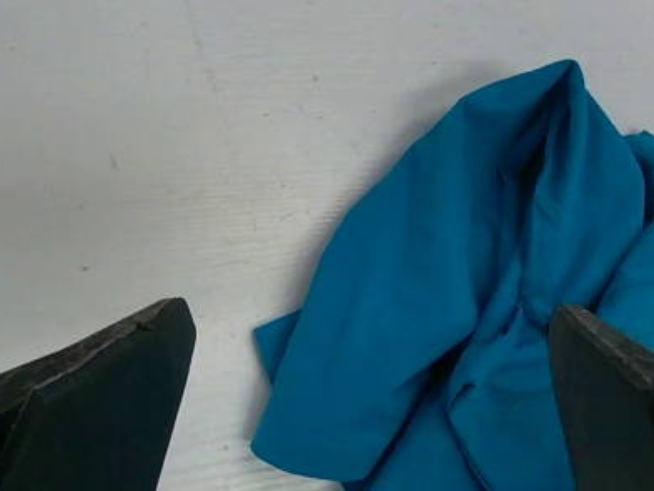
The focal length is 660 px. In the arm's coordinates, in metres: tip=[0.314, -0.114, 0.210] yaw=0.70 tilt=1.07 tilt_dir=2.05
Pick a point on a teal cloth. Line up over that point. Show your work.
Teal cloth: at (411, 396)
Going straight down, the gripper lands at: (243, 330)
Gap right in the picture ≈ 0.073 m
Gap up in the picture ≈ -0.031 m
Picture right, in the arm's axes = (cos(yaw), sin(yaw)) = (cos(0.70), sin(0.70)) = (0.765, 0.644)
Picture up, in the arm's axes = (-sin(yaw), cos(yaw)) = (-0.644, 0.765)
Move = gap right × picture right + gap up × picture up = 0.073 × (0.765, 0.644) + (-0.031) × (-0.644, 0.765) = (0.076, 0.023) m
New position = tip + move = (0.314, -0.114) + (0.076, 0.023) = (0.390, -0.091) m
Length of the move = √(0.076² + 0.023²) = 0.079 m
Lined up before the move (within 0.02 m)? 0.079 ≥ 0.02, so no
